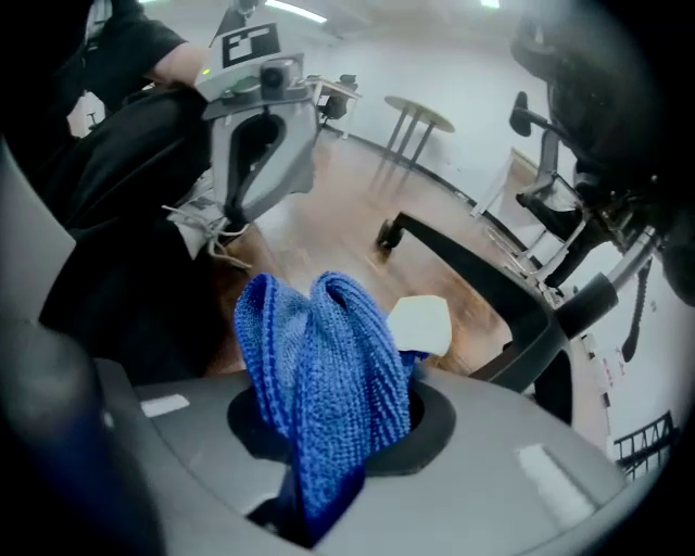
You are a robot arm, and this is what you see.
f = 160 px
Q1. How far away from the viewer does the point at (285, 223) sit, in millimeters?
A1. The point at (285, 223) sits about 339 millimeters away.

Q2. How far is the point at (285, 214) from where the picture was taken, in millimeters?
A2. It's about 362 millimeters away.

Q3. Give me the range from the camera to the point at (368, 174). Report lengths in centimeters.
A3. The camera is 89.9 centimeters from the point at (368, 174).

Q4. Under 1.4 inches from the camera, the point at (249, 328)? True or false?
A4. false

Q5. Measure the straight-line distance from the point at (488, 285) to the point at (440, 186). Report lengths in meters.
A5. approx 2.250 meters

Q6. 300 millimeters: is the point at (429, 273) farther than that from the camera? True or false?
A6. true

